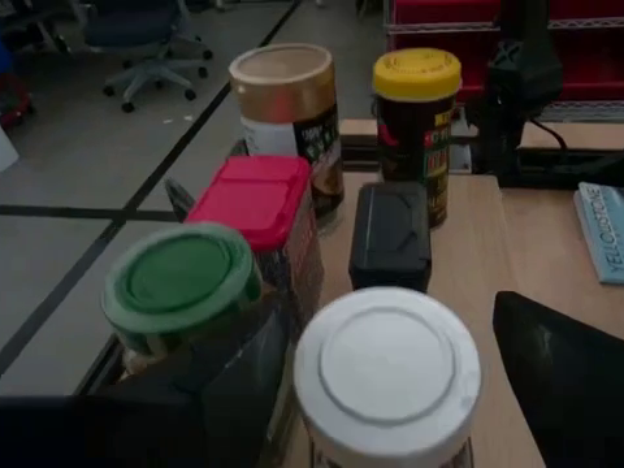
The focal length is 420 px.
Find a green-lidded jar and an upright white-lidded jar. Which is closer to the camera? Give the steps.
Green-lidded jar: at (180, 278), depth ≈ 12.2 cm
Upright white-lidded jar: at (388, 371), depth ≈ 9.6 cm
Compare the depths: 9.6 < 12.2
Closer to the camera: upright white-lidded jar
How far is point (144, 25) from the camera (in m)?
2.521
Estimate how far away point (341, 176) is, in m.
0.279
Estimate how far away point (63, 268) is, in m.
1.657
